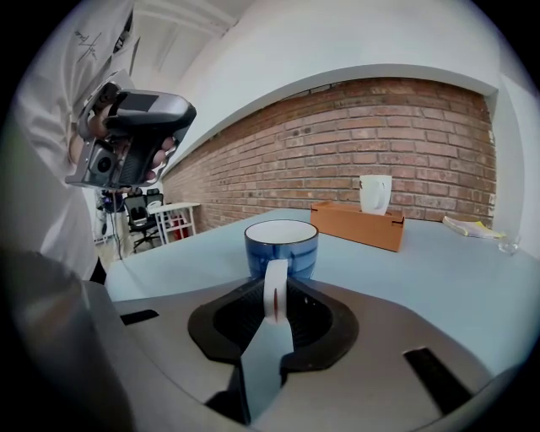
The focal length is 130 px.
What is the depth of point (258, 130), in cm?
77.5
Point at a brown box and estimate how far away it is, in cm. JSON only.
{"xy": [357, 224], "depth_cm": 26.6}
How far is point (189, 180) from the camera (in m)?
1.64
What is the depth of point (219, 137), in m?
1.04
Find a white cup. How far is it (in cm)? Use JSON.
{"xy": [375, 195], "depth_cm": 23.3}
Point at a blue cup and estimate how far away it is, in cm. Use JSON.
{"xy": [281, 245], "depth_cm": 11.0}
